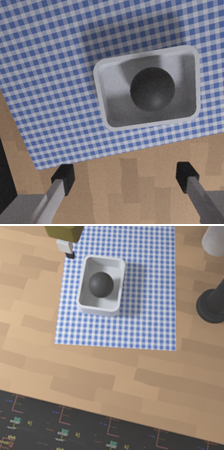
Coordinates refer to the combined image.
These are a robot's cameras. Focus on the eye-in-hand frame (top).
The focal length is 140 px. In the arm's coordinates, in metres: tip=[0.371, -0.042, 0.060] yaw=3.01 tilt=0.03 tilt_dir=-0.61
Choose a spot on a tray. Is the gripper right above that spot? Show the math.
Tray: pixel (124, 75)
Spot straight below the gripper: (126, 128)
Offset right in the image ≈ -0.003 m
Offset up in the image ≈ 0.079 m
Image right, in the arm's axes = (cos(yaw), sin(yaw)) = (cos(3.01), sin(3.01)) = (-0.991, 0.131)
Image up, in the arm's axes = (-sin(yaw), cos(yaw)) = (-0.131, -0.991)
Move = offset right * image right + offset up * image up = -0.003 * (-0.991, 0.131) + 0.079 * (-0.131, -0.991) = (-0.007, -0.079) m
New position = tip + move = (0.371, -0.042) + (-0.007, -0.079) = (0.364, -0.121) m
Distance to move = sqrt((-0.007)^2 + (-0.079)^2) = 0.079 m
Lined up (within 0.02 m)? 0.079 >= 0.02, so no
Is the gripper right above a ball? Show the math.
Ball: pixel (152, 89)
Spot straight below the gripper: (126, 128)
Offset right in the image ≈ 0.033 m
Offset up in the image ≈ 0.061 m
Image right, in the arm's axes = (cos(yaw), sin(yaw)) = (cos(3.01), sin(3.01)) = (-0.991, 0.131)
Image up, in the arm's axes = (-sin(yaw), cos(yaw)) = (-0.131, -0.991)
Move = offset right * image right + offset up * image up = 0.033 * (-0.991, 0.131) + 0.061 * (-0.131, -0.991) = (-0.041, -0.056) m
New position = tip + move = (0.371, -0.042) + (-0.041, -0.056) = (0.330, -0.098) m
Distance to move = sqrt((-0.041)^2 + (-0.056)^2) = 0.069 m
Lined up (within 0.02 m)? 0.069 >= 0.02, so no
